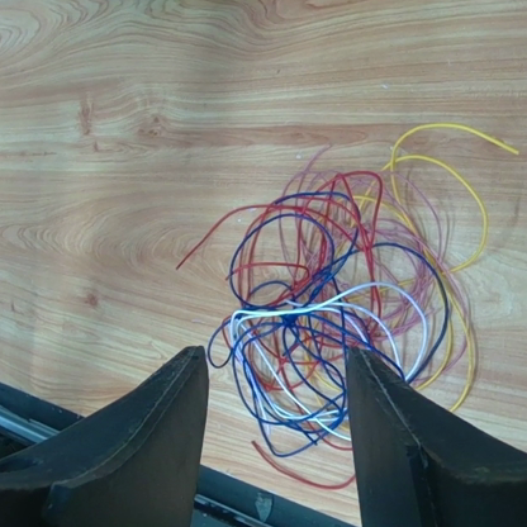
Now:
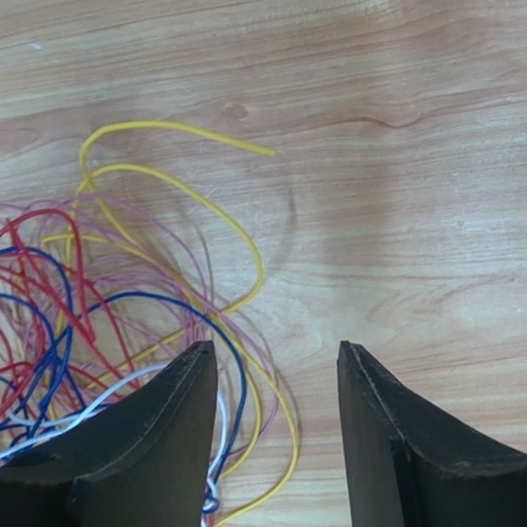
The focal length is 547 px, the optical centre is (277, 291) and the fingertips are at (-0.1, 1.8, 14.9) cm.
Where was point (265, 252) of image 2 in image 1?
[489, 237]
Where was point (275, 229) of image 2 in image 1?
[500, 223]
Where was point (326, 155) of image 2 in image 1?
out of view
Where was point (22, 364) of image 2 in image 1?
[301, 277]
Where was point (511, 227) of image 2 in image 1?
out of view
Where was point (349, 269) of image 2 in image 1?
out of view
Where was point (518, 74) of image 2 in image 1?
out of view
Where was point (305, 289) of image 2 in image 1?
[509, 269]
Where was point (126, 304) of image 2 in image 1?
[381, 253]
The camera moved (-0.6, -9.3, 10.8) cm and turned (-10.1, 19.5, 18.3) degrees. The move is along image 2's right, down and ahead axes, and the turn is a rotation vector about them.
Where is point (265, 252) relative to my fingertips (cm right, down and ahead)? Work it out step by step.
Match in image 1: (489, 237)
Lens distortion: small
Corrected for the turn = (489, 237) rotated by (10.1, -19.5, -18.3) degrees = (258, 110)
Shift in y = 110 - 252 = -142 px
Pixels from centre = 110 - 291 = -181 px
Depth = (focal length × move down - pixels from centre × move ahead) / shift = (547 × (-9.3) - (-181) × 10.8) / (-142) = (-5087.1 - (-1954.8)) / (-142) = -3132.3 / (-142) = 22.1 cm
Right of the camera = (x - centre x) × depth / focal length = (265 - 277) × 22.1 / 547 = -0.5 cm
Down from the camera = (y - centre y) × depth / focal length = (252 - 291) × 22.1 / 547 = -1.6 cm
From the fingertips = (right, down, depth) - fingertips = (-0.5, -1.6, 22.1) - (-0.1, 1.8, 14.9) = (-0.4, -3.4, 7.2) cm
Between the fingers? no
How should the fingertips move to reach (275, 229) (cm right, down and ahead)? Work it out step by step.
Match in image 1: (500, 223)
Lens distortion: small
Corrected for the turn = (500, 223) rotated by (10.1, -19.5, -18.3) degrees = (264, 94)
Shift in y = 94 - 229 = -135 px
Pixels from centre = 94 - 291 = -197 px
Depth = (focal length × move down - pixels from centre × move ahead) / shift = (547 × (-9.3) - (-197) × 10.8) / (-135) = (-5087.1 - (-2127.6)) / (-135) = -2959.5 / (-135) = 21.9 cm
Right of the camera = (x - centre x) × depth / focal length = (275 - 277) × 21.9 / 547 = -0.1 cm
Down from the camera = (y - centre y) × depth / focal length = (229 - 291) × 21.9 / 547 = -2.5 cm
From the fingertips = (right, down, depth) - fingertips = (-0.1, -2.5, 21.9) - (-0.1, 1.8, 14.9) = (0.0, -4.3, 7.0) cm
Between the fingers? no
